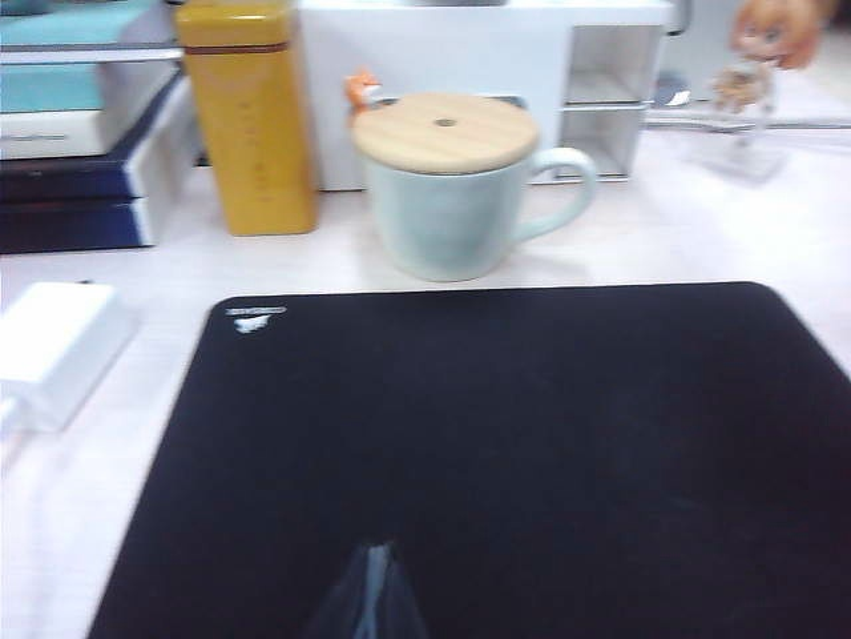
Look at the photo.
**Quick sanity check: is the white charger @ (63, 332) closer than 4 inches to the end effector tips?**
No

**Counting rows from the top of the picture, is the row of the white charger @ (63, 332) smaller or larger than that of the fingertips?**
Smaller

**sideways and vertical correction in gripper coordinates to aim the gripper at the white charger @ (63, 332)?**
6.4 inches left and 2.7 inches down

